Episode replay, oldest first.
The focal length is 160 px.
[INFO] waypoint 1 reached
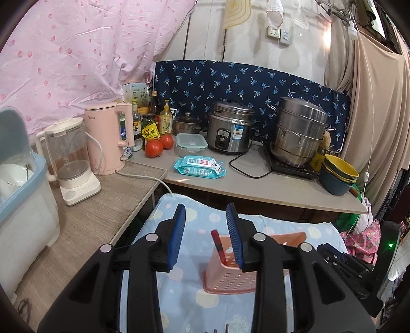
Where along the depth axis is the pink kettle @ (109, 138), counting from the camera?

approximately 45.2 centimetres

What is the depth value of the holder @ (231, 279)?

approximately 20.9 centimetres

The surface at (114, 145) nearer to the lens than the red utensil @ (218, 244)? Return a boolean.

false

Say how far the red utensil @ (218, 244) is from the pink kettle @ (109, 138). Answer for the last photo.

approximately 48.2 centimetres

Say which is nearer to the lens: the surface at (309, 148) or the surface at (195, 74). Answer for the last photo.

the surface at (309, 148)

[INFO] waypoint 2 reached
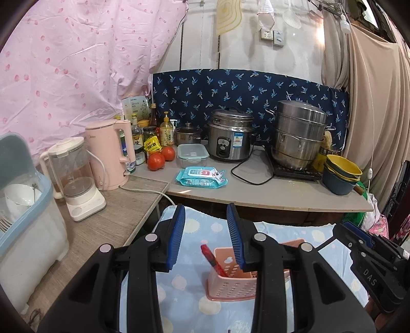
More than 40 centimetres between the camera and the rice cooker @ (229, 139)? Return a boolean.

true

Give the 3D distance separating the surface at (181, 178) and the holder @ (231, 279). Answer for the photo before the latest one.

approximately 42.7 centimetres

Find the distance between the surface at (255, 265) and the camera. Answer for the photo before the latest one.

approximately 6.4 centimetres

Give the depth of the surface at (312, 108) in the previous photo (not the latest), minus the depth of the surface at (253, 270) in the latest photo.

47.7 centimetres

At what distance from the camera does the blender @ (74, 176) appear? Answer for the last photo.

approximately 35.6 centimetres

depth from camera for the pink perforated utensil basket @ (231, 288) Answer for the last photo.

approximately 21.0 centimetres

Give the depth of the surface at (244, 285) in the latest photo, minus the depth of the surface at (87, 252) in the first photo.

-3.1 centimetres

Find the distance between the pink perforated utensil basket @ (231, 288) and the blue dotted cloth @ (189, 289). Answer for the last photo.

approximately 11.7 centimetres

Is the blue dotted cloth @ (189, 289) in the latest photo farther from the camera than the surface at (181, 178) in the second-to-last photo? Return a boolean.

false

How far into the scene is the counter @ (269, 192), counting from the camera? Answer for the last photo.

approximately 60.8 centimetres

